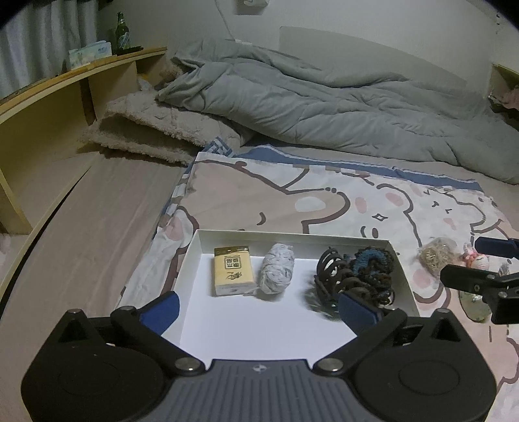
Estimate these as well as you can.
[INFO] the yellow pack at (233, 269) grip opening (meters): 0.055
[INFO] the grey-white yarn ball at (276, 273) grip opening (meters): 0.045
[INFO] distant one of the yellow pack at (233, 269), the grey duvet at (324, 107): grey duvet
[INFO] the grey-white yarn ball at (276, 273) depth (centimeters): 31.3
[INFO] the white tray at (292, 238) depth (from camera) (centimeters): 36.8
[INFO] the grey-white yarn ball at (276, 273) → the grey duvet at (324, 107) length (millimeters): 616
